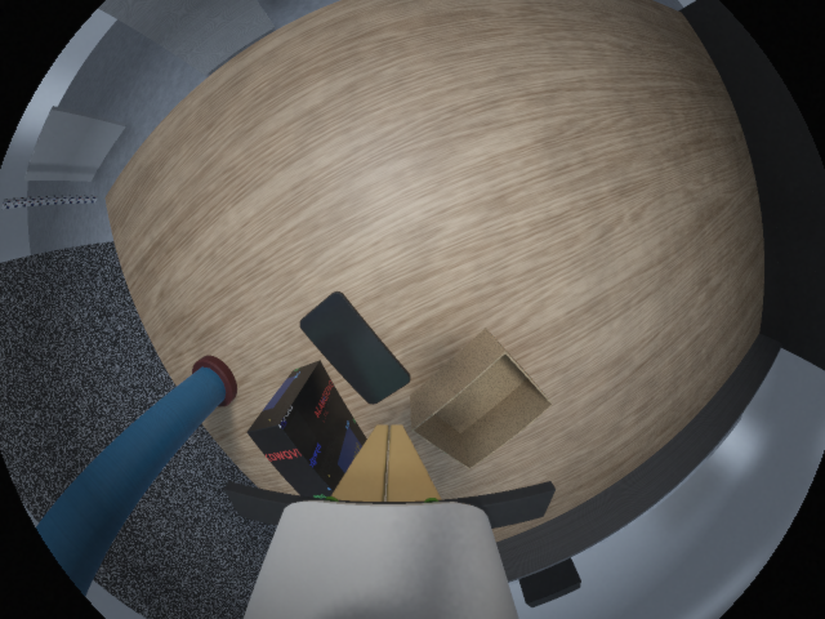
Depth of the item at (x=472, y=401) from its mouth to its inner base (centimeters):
8
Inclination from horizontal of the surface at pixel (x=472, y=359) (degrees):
90
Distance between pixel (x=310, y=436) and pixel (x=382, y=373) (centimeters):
13
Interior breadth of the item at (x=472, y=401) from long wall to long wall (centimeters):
11
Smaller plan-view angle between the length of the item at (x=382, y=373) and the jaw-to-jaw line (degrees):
54
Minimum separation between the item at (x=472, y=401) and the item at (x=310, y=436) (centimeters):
10
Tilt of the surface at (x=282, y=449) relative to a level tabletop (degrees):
0
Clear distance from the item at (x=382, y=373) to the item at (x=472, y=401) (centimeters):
2
